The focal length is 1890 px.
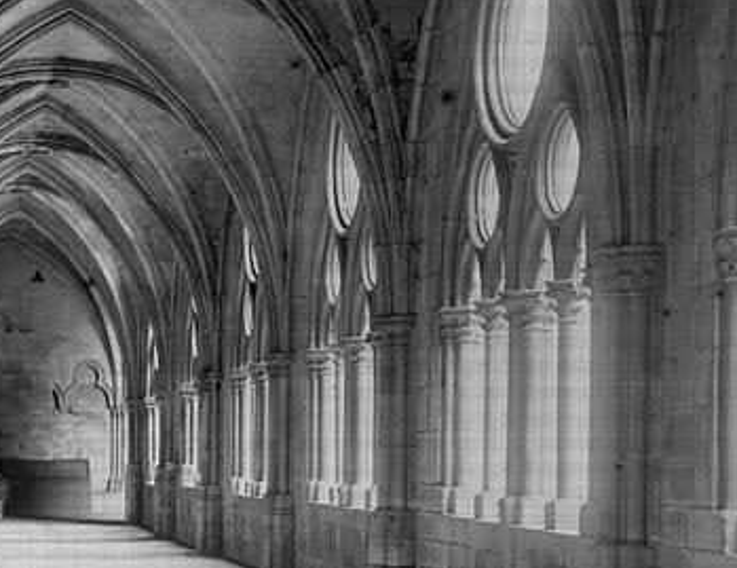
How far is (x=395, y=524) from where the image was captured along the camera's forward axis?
691 inches

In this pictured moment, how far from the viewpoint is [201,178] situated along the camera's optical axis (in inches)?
1148

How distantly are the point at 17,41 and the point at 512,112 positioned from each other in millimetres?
9851

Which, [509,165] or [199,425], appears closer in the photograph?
[509,165]

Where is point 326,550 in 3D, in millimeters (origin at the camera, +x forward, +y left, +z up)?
(21462, 476, -3003)

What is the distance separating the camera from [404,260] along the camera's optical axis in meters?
17.6

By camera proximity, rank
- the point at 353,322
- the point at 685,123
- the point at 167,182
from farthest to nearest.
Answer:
the point at 167,182 → the point at 353,322 → the point at 685,123

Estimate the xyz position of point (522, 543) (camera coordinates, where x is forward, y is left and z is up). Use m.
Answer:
(14.39, -1.17, -1.97)

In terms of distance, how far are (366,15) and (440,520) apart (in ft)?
15.2

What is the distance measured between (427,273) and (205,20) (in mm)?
6108

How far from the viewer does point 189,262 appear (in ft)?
99.7

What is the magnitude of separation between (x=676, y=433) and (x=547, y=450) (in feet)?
11.1

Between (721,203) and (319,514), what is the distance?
11.7 m

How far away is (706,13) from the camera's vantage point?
36.9 feet

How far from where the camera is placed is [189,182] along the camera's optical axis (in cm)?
2932

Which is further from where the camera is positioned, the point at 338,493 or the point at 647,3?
the point at 338,493

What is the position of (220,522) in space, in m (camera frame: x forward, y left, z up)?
(28.65, 2.23, -3.59)

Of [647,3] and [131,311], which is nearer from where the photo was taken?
[647,3]

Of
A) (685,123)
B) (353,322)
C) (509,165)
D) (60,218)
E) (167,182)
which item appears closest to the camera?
(685,123)

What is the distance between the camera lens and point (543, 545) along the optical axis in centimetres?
1389

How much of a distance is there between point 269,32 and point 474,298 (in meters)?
6.61

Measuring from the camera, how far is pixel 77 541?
3298cm

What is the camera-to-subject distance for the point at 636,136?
38.7 ft
